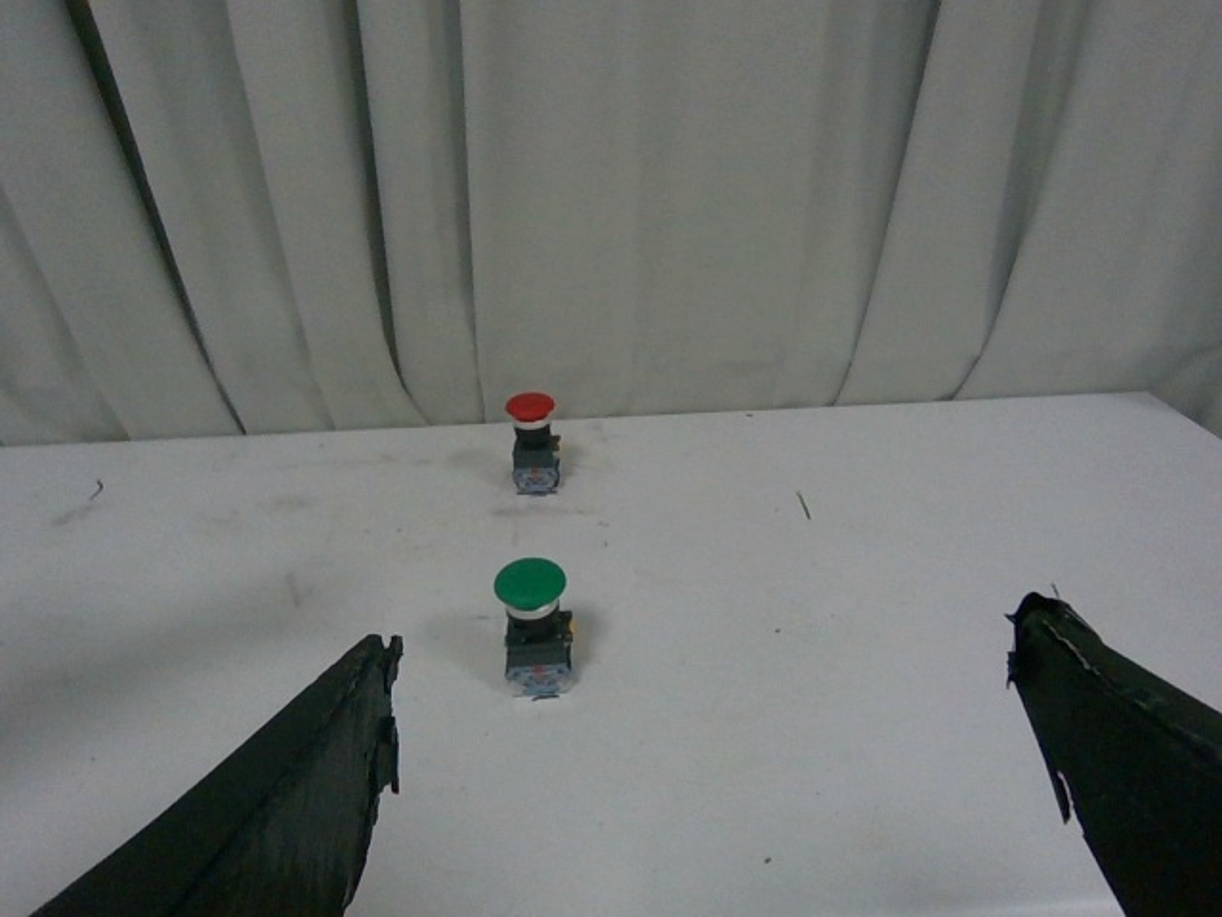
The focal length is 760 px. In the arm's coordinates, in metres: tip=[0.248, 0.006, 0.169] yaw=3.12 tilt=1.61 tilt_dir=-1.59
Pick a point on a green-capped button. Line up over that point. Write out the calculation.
Green-capped button: pixel (527, 583)
Spot straight below the gripper: below the image
Gap right in the image: about -0.060 m
Gap up in the image: about 0.252 m
Image right, in the arm's axes = (cos(yaw), sin(yaw)) = (cos(3.12), sin(3.12)) = (-1.000, 0.022)
Image up, in the arm's axes = (-sin(yaw), cos(yaw)) = (-0.022, -1.000)
Move = gap right * image right + gap up * image up = -0.060 * (-1.000, 0.022) + 0.252 * (-0.022, -1.000) = (0.054, -0.253) m
Goal = tip + move = (0.248, 0.006) + (0.054, -0.253) = (0.302, -0.247) m
Distance to move = sqrt(0.054^2 + (-0.253)^2) = 0.259 m
Lined up before the move (within 0.02 m)? 0.259 >= 0.02, so no
